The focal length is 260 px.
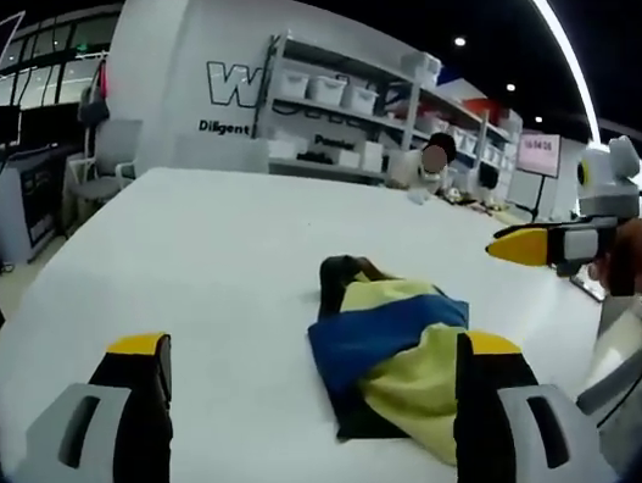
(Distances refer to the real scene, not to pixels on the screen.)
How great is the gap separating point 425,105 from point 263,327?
3.73 meters

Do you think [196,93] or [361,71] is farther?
[361,71]

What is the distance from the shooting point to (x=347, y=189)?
1.08 m

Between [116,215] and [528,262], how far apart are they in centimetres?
63.1

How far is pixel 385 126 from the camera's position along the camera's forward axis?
2672mm

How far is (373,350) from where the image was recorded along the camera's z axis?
0.622ft

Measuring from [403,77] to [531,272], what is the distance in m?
2.52

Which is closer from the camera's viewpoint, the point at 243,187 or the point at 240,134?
the point at 243,187

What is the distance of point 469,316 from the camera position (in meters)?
0.33

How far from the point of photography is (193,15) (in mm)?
1613

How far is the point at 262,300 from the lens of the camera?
0.29 meters

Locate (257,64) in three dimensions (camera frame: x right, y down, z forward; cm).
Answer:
(-65.3, -182.7, 216.5)

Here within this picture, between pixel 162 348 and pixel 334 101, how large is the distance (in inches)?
94.35

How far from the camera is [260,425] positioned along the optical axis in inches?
5.93

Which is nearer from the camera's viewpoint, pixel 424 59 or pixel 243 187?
pixel 243 187

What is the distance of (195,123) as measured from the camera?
218.0cm

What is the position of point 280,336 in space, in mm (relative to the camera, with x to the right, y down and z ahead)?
(-40, 96, 247)
